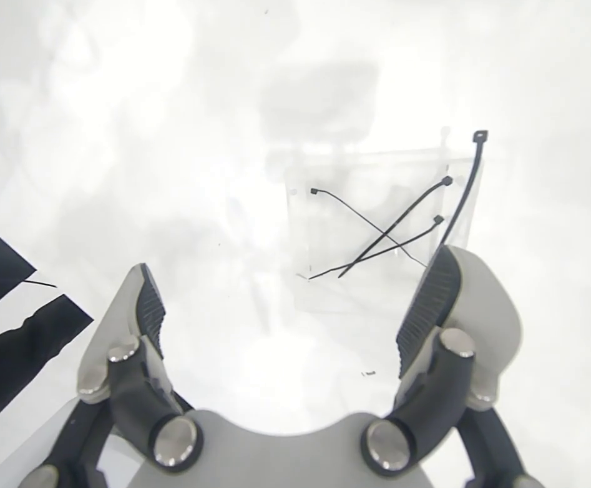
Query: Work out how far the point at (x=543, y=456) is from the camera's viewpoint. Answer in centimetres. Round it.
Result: around 23 centimetres
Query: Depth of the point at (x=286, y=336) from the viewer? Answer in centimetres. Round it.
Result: around 25 centimetres
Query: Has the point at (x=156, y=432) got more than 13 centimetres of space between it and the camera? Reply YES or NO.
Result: NO
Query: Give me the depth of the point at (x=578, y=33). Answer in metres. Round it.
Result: around 0.14 metres
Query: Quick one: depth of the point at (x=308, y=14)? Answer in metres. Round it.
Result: around 0.15 metres
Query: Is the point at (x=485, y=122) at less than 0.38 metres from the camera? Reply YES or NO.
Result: YES
